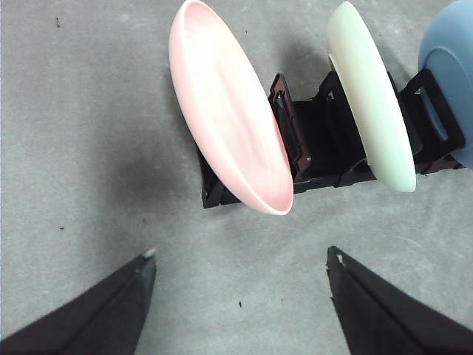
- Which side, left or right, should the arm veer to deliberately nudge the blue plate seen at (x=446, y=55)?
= right
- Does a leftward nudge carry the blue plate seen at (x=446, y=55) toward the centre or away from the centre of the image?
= toward the centre
